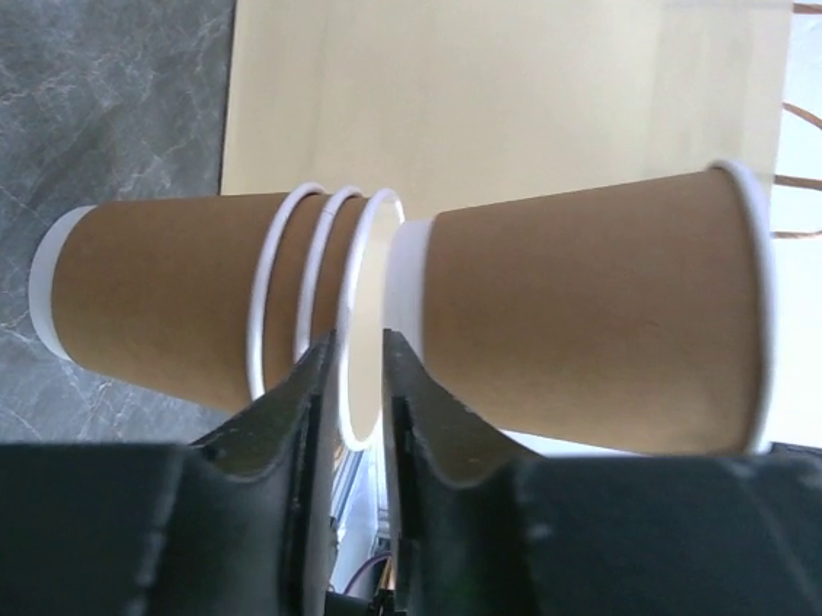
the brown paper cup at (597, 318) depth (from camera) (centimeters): 13.8
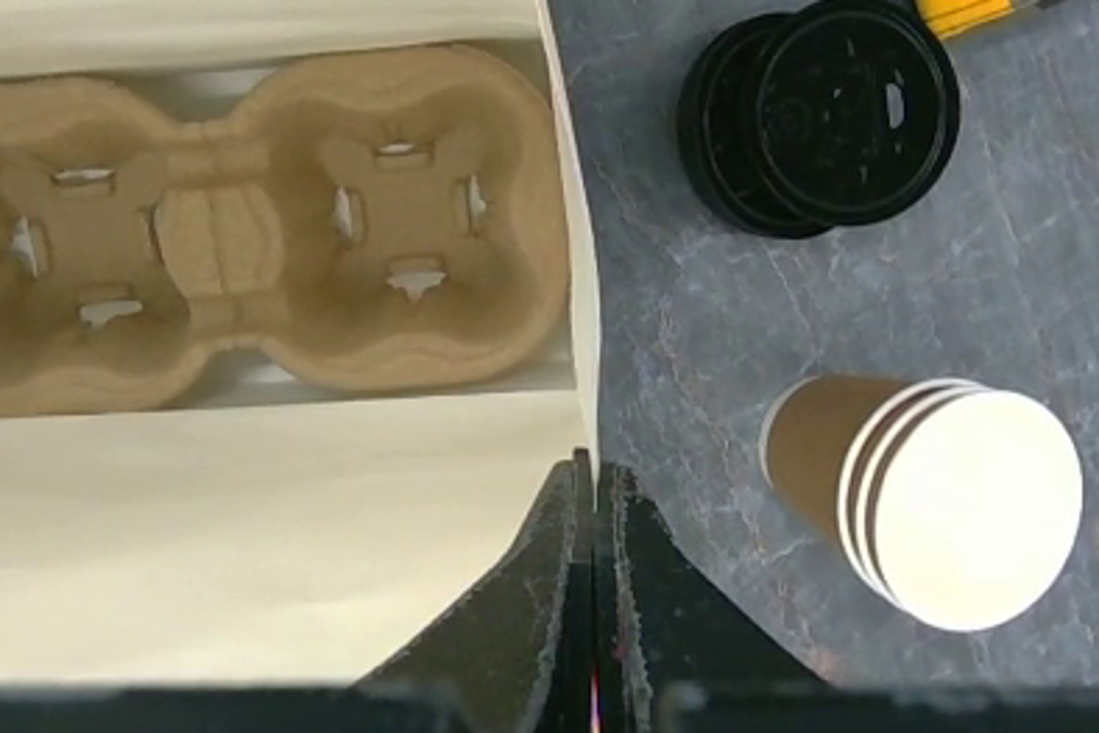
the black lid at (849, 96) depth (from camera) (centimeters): 44.5
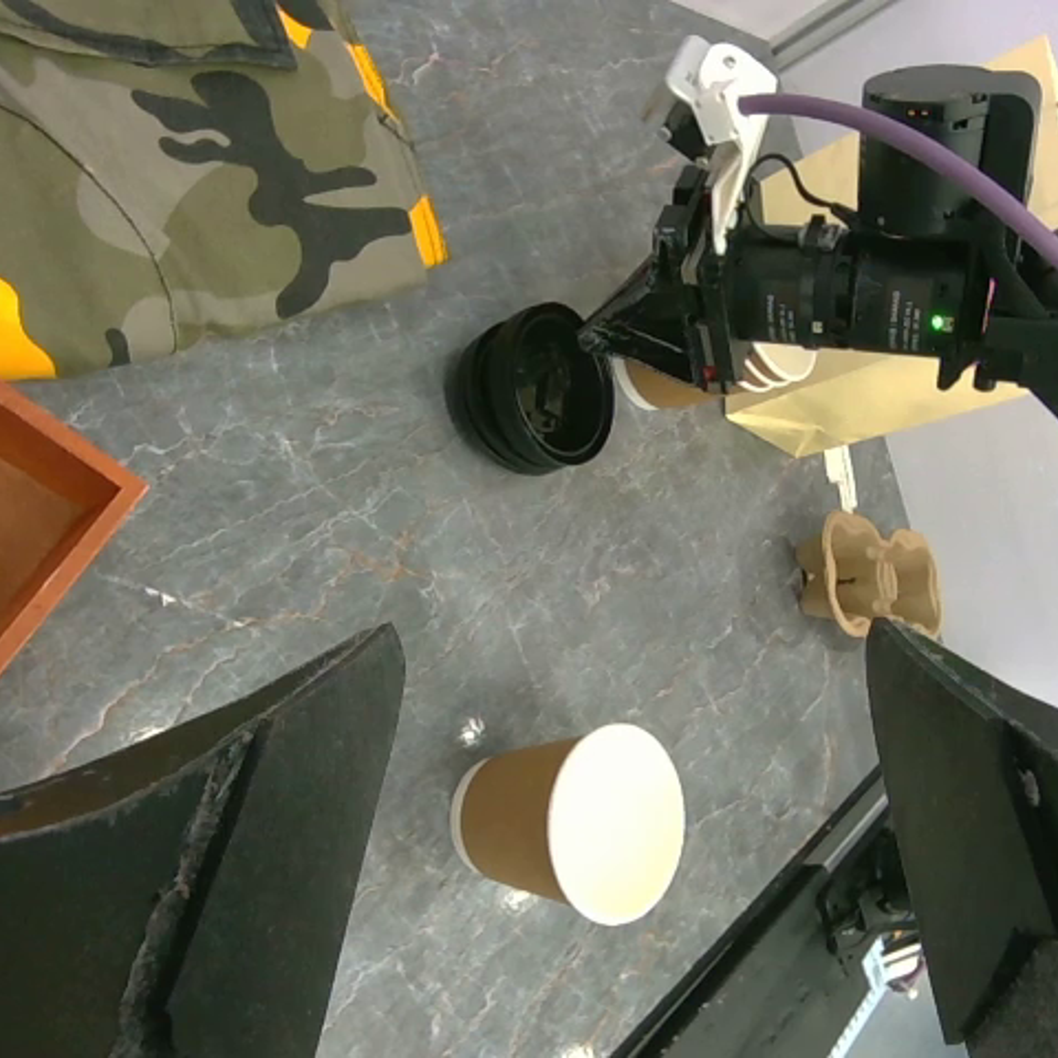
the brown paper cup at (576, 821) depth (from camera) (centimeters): 37.8
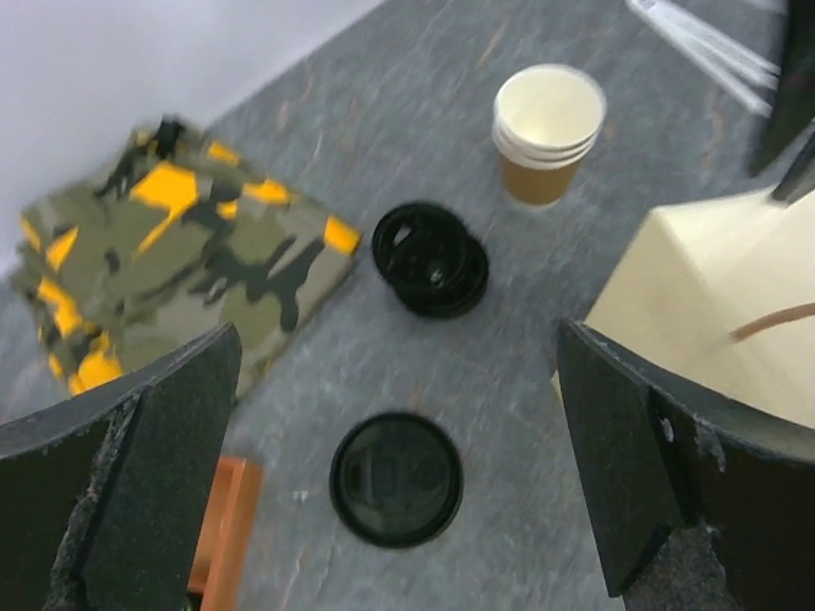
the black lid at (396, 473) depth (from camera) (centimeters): 36.5
